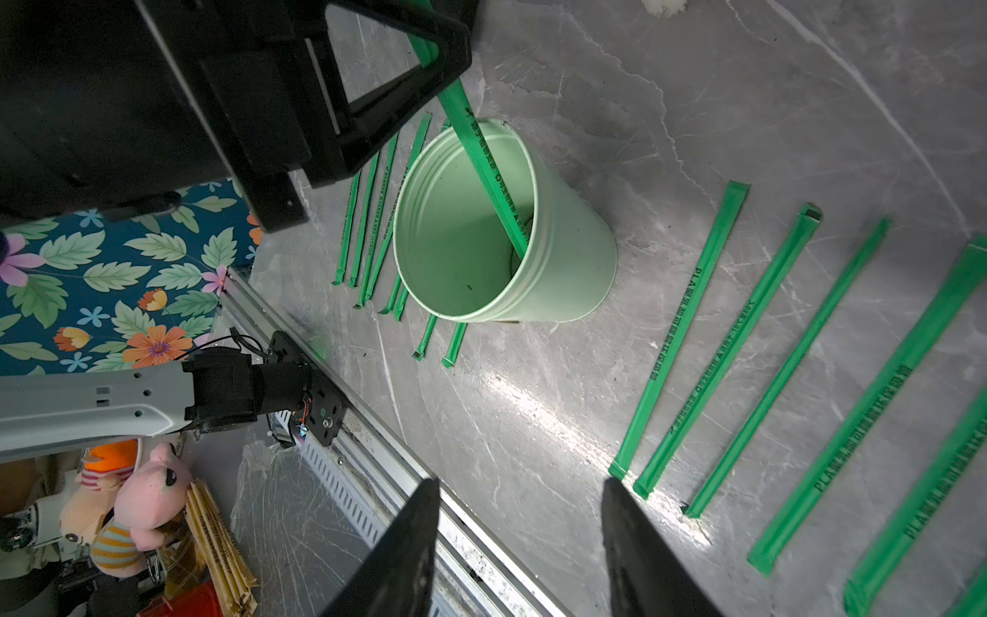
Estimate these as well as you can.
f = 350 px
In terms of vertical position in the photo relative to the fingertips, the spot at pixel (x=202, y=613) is further down.
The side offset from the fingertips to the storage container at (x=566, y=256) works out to 3.2 centimetres to the right.
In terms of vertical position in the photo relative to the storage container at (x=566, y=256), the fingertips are further down.
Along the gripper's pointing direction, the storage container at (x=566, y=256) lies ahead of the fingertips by 13.3 centimetres.
